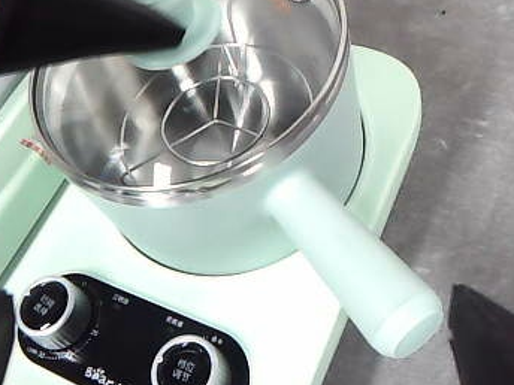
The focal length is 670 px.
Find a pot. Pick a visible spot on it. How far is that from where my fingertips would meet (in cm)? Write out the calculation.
Where the fingertips would meet: at (236, 310), depth ≈ 12.3 cm
Pot: at (238, 181), depth ≈ 27.7 cm
Forward = object depth - fingertip depth = 27.7 - 12.3 = 15.4 cm
Right of the fingertips ≈ 0.2 cm
Down from the fingertips ≈ -1.6 cm
Distance = sqrt(forward^2 + right^2 + down^2) = sqrt(15.4^2 + 0.2^2 + (-1.6)^2) = 15.5 cm
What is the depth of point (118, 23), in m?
0.258
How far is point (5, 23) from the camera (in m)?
0.228
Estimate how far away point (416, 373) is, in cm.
34.7
